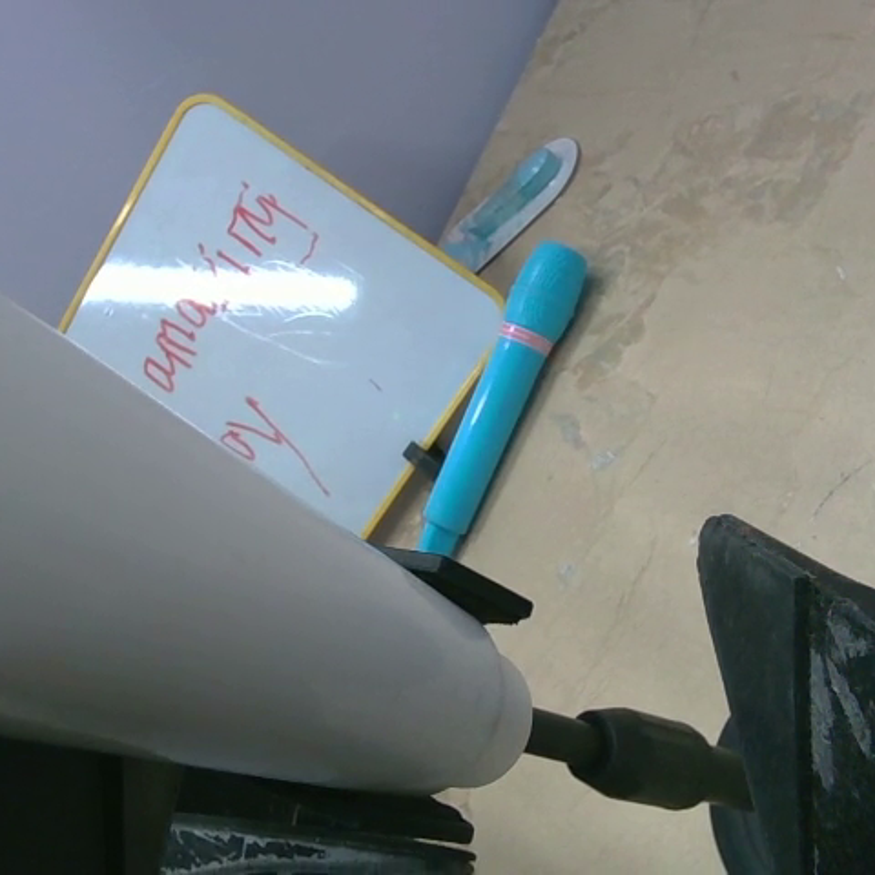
Tell me whether the microphone is left or right of the end effector.

Right!

How far forward of the tool tip is the microphone, along the tool axis in centimetres?

Around 32.0cm forward.

